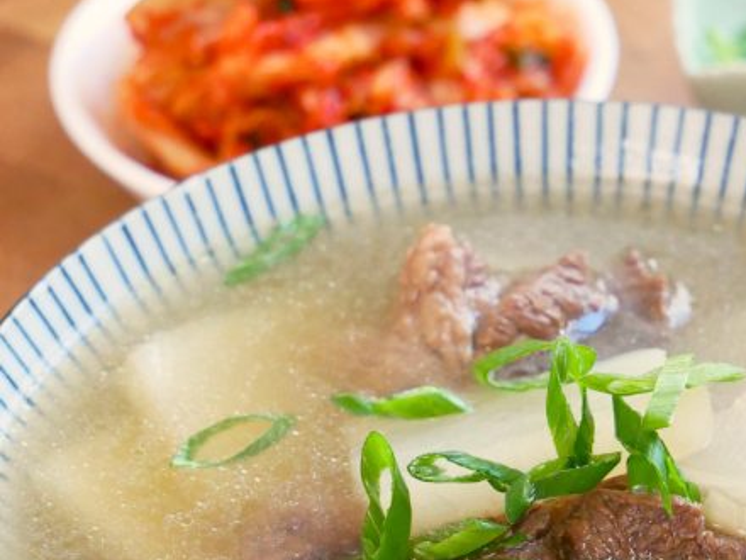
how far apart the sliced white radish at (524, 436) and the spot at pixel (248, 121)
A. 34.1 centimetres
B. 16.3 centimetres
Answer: B. 16.3 centimetres
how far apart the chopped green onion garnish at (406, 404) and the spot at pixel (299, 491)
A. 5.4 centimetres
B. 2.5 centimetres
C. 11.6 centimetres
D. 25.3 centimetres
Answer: B. 2.5 centimetres
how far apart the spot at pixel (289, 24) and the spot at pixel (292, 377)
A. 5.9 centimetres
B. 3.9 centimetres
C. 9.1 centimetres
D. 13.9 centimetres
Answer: D. 13.9 centimetres
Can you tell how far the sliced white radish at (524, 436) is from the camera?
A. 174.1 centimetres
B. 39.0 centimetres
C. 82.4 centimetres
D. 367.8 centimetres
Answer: B. 39.0 centimetres
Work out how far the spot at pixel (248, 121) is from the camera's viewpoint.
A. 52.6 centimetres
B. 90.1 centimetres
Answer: A. 52.6 centimetres
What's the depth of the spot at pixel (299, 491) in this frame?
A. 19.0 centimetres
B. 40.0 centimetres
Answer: B. 40.0 centimetres
